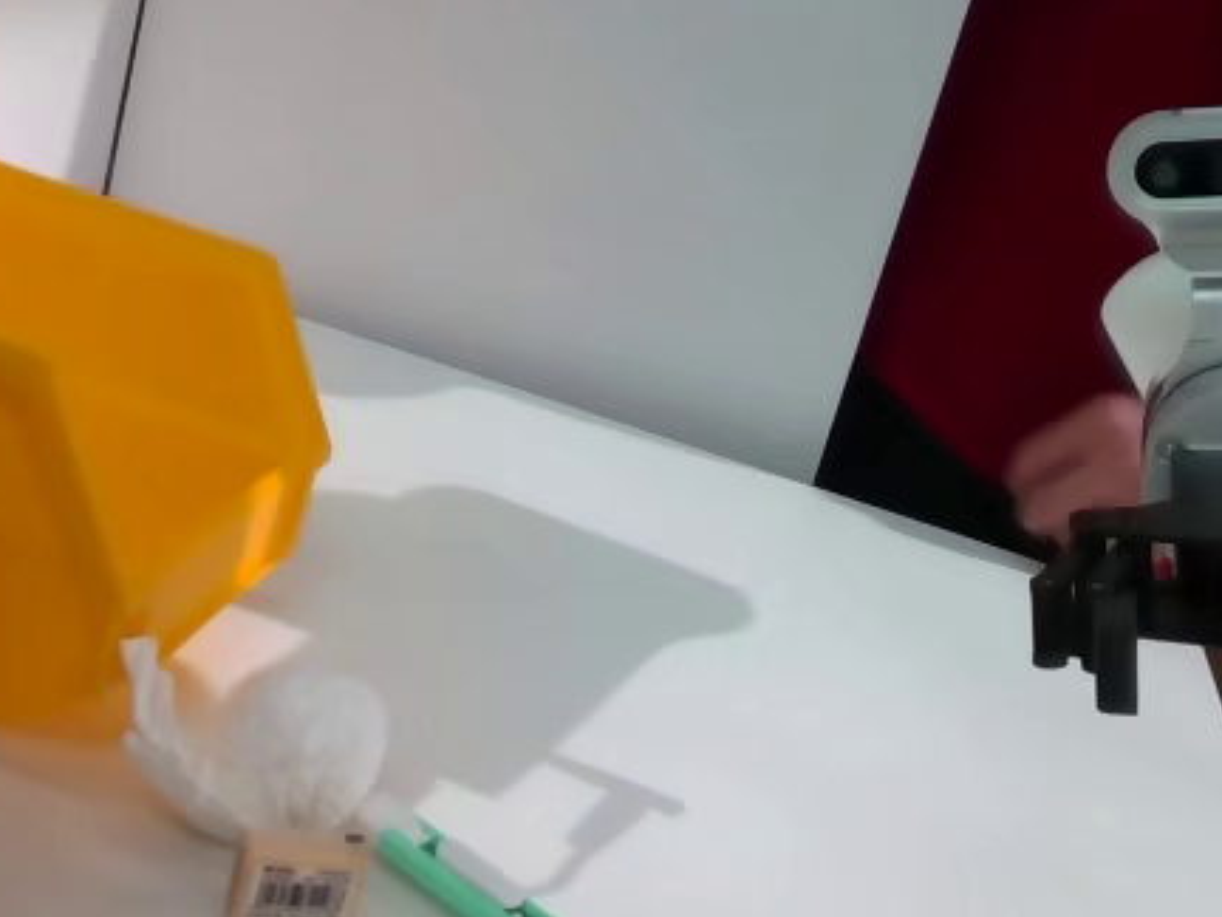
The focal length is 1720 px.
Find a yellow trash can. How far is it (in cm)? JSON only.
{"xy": [55, 474], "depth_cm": 45.5}
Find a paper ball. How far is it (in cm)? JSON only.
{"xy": [264, 751], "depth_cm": 48.1}
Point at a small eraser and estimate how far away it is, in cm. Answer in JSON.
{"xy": [298, 878], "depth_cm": 44.3}
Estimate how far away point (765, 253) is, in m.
0.893
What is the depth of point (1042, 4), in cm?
84.7
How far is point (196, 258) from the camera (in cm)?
57.4
